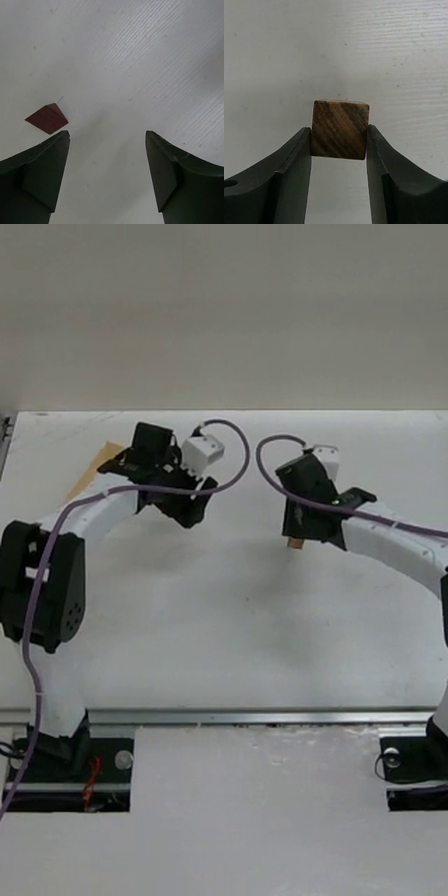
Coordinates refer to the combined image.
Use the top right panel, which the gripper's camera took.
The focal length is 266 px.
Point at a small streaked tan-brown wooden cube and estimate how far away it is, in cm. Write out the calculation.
Location: (340, 128)
Endpoints: (336, 158), (341, 101)
Span in the image = √((341 − 336)² + (158 − 101)²) = 57 px
Physical span ≈ 2.9 cm
Depth = focal length × physical span / span in the image = 266 × 2.9 / 57 = 13.5 cm
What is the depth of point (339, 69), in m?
0.224
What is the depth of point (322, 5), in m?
0.218
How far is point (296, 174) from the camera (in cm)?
10.4
